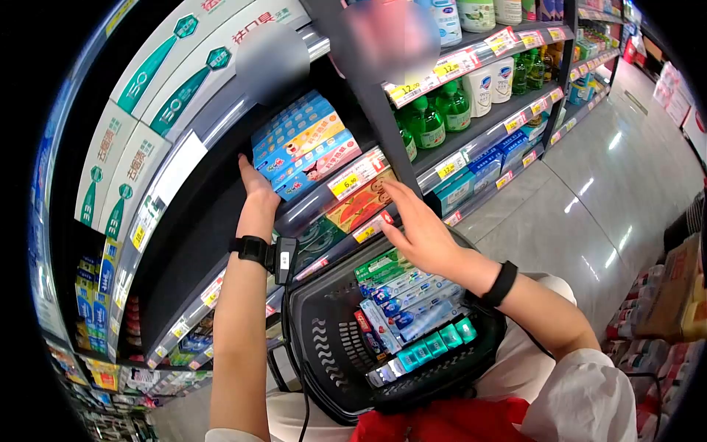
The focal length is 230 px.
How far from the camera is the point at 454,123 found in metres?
0.45

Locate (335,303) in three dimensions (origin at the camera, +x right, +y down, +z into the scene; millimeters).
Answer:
(-123, 206, 682)

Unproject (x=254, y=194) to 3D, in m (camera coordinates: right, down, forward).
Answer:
(-0.179, -0.063, 0.300)

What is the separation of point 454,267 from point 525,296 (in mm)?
103

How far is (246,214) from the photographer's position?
29.5 centimetres

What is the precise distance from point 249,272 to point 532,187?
1.01m

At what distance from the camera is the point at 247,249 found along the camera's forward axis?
0.27m

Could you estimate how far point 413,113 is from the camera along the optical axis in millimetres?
443

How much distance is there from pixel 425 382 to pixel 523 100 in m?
0.78

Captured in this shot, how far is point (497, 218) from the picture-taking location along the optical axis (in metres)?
0.81

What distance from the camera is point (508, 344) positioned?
1.028ft

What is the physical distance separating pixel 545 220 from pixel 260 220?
957mm

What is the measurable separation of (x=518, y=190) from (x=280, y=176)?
87.7cm

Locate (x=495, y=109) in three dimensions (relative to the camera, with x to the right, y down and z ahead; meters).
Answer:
(0.324, -0.343, 0.474)

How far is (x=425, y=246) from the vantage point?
0.28 metres

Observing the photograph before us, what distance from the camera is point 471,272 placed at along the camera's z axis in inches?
10.40

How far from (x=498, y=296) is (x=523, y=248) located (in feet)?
2.06

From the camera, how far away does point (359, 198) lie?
44.2 cm
